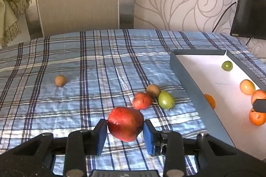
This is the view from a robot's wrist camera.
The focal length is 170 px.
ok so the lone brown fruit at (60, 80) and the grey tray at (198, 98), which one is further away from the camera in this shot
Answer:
The lone brown fruit.
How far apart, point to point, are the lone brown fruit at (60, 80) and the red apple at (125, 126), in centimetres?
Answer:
23.5 cm.
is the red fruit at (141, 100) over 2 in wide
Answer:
No.
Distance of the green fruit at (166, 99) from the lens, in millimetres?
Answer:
282 mm.
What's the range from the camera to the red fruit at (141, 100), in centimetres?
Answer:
27.8 cm.
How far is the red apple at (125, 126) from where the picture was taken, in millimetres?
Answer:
140 mm.
